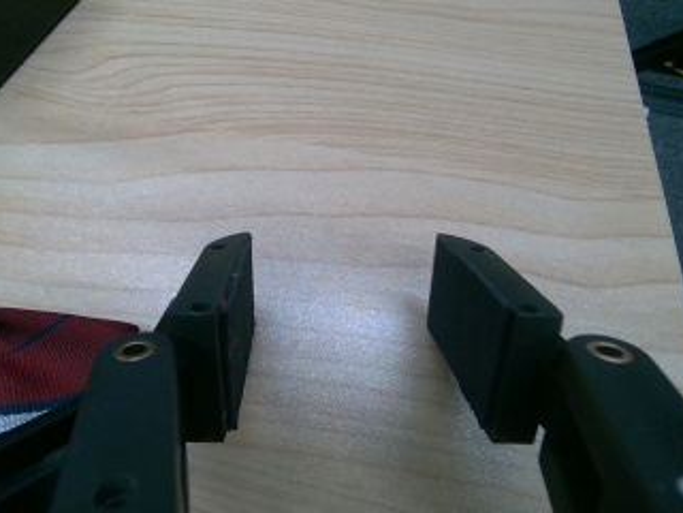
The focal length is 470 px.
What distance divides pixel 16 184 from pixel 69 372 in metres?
0.067

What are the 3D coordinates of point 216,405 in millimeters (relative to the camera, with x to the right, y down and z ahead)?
(-19, 23, 70)

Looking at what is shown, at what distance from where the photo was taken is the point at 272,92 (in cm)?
14.9

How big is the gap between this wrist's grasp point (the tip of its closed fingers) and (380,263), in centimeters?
1.4

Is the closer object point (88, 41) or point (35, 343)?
point (35, 343)

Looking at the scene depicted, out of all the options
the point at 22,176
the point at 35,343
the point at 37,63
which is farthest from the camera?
the point at 37,63

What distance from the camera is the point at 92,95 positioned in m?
0.143

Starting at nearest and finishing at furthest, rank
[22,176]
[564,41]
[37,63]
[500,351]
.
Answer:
[500,351] → [22,176] → [37,63] → [564,41]

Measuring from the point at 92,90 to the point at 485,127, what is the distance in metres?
0.126

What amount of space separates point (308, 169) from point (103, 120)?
6.6 cm

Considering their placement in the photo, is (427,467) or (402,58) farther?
(402,58)

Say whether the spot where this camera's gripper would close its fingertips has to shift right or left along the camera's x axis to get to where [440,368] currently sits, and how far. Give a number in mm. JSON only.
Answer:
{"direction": "right", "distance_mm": 23}

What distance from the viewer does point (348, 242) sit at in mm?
124

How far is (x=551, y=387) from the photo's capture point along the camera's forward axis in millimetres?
71

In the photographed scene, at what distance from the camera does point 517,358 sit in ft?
0.235

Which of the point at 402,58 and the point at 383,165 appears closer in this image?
the point at 383,165

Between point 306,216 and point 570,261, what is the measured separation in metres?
0.071

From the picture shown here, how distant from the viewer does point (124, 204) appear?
0.124 metres

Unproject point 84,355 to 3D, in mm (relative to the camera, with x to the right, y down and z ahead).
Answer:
(-55, 21, 94)

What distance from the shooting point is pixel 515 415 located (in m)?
0.075

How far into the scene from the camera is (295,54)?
0.522ft

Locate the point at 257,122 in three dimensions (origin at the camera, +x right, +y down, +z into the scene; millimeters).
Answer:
(-26, -41, 142)

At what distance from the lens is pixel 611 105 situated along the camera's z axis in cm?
15.7

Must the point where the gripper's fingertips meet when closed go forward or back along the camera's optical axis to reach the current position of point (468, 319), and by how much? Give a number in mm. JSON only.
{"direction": "back", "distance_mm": 30}

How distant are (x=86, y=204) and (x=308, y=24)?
10.1cm

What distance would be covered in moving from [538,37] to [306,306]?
0.439 feet

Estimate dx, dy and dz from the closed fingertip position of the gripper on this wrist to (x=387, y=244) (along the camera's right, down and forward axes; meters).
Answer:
(0.012, -0.010, 0.012)
